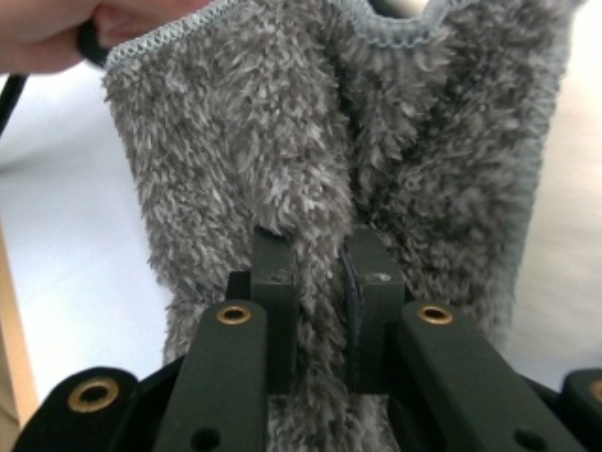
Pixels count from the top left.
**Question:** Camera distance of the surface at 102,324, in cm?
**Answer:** approx. 21.9 centimetres

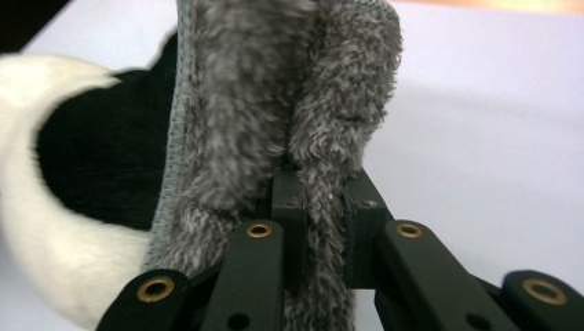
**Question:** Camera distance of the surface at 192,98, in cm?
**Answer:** approx. 9.5 centimetres

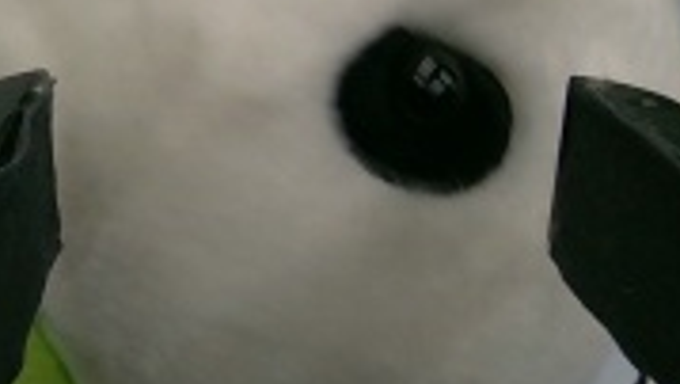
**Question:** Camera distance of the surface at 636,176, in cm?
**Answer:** approx. 8.6 centimetres

